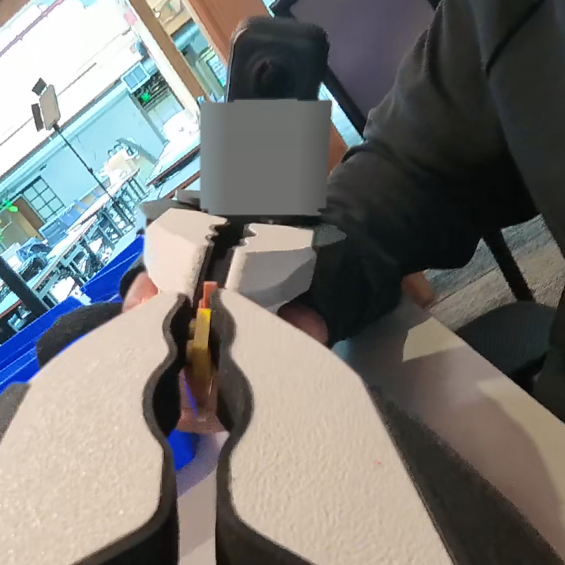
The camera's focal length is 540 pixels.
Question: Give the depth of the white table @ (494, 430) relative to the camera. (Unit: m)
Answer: 0.27m

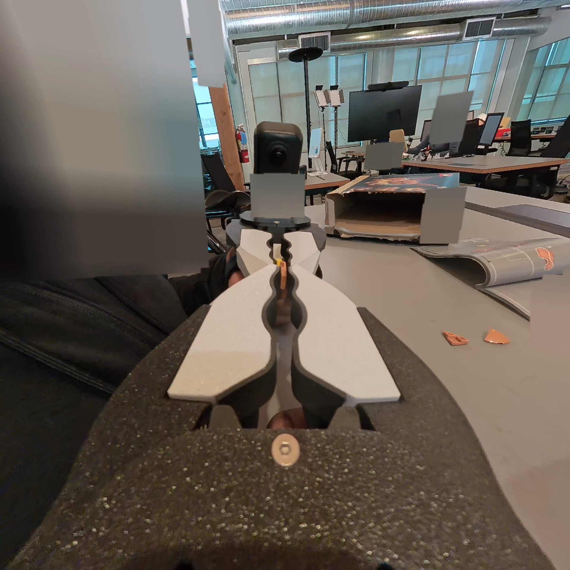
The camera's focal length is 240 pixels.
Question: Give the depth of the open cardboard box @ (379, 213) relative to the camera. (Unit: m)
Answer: 0.65m

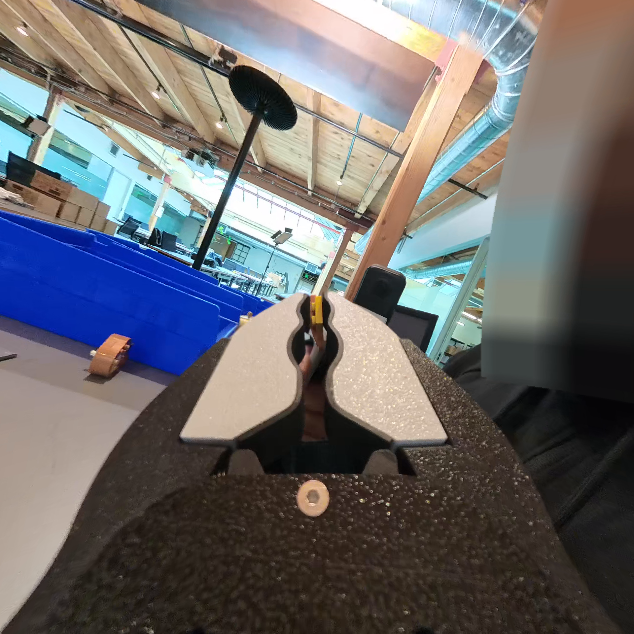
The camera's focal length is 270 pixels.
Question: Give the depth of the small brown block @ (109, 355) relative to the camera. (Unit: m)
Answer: 0.26m

